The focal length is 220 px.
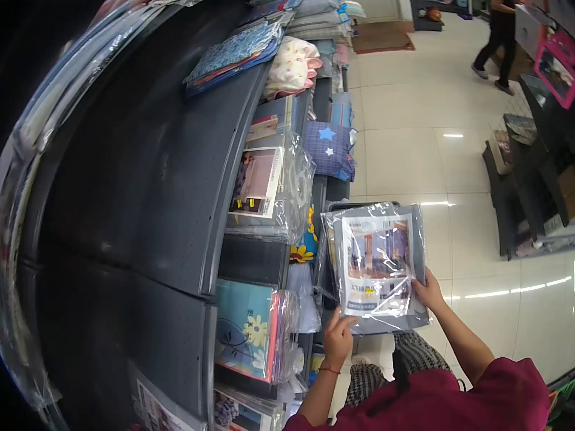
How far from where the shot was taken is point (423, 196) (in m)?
1.155

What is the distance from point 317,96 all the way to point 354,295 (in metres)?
1.242

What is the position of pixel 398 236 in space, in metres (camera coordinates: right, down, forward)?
(0.304, 0.059, 0.549)

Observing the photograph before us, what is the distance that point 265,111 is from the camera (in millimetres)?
923

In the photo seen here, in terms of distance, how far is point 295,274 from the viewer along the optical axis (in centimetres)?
92.0

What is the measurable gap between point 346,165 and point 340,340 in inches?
30.69

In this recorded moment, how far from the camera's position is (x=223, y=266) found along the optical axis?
35.90 inches

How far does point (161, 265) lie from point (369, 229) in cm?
54.8

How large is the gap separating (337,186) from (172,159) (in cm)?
107.0

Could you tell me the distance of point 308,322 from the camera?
2.759ft

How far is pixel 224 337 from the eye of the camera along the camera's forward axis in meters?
0.572

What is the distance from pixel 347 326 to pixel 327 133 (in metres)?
0.842

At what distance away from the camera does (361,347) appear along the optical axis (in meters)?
1.145

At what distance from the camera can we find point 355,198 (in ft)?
5.056

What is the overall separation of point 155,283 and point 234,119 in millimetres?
441

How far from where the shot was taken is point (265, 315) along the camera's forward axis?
0.551 m

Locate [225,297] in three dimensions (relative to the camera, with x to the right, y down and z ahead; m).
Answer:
(-0.192, 0.248, 0.615)

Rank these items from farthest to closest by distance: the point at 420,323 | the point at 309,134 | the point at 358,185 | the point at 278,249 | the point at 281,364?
the point at 358,185, the point at 309,134, the point at 278,249, the point at 281,364, the point at 420,323

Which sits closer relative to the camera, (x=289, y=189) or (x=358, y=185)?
(x=289, y=189)

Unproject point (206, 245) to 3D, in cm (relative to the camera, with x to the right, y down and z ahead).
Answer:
(-15.8, 5.8, 40.4)

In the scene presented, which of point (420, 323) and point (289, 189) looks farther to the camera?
point (289, 189)

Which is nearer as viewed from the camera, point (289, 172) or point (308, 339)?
point (289, 172)

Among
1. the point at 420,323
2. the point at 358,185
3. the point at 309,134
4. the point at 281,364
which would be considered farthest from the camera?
the point at 358,185
